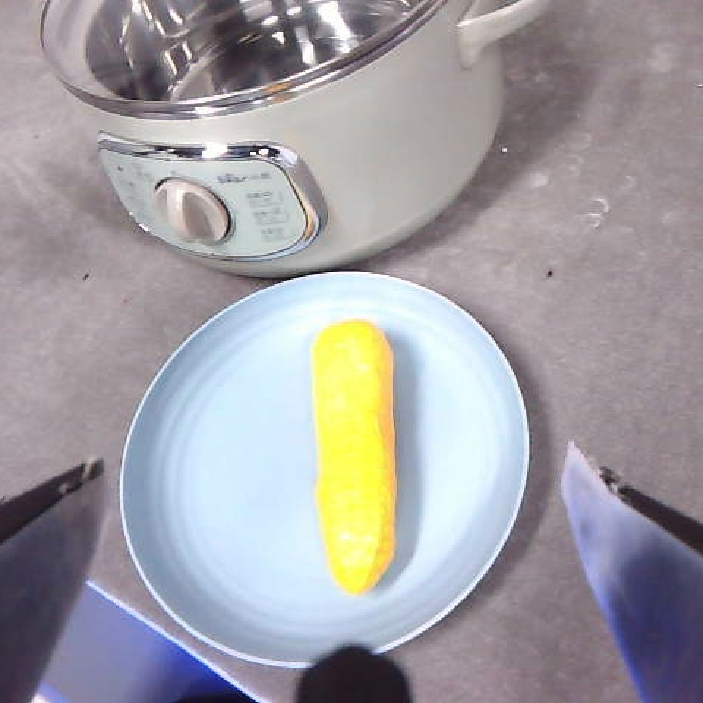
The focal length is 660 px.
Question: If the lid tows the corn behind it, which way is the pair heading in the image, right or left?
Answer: left

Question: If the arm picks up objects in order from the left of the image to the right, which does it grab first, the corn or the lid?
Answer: the lid

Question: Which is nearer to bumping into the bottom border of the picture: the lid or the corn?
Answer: the corn

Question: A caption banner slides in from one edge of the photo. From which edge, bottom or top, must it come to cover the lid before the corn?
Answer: top

